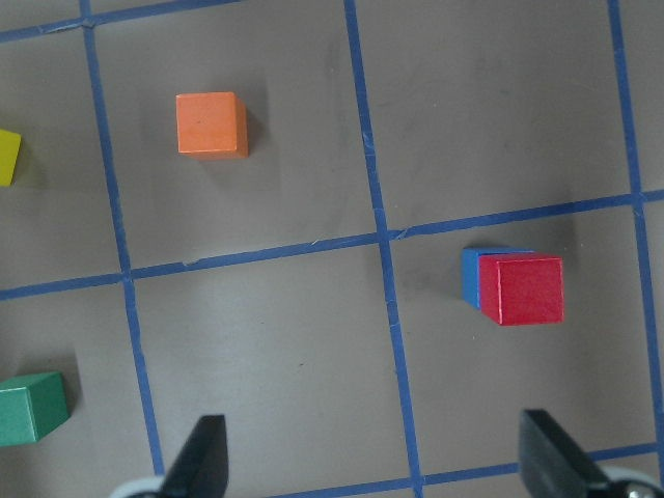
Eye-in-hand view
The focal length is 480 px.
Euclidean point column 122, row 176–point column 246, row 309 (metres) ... 0.170
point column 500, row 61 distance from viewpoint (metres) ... 0.440
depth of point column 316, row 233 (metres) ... 0.453
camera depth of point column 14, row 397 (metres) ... 0.415
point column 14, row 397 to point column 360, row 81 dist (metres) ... 0.415
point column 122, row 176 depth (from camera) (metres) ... 0.453
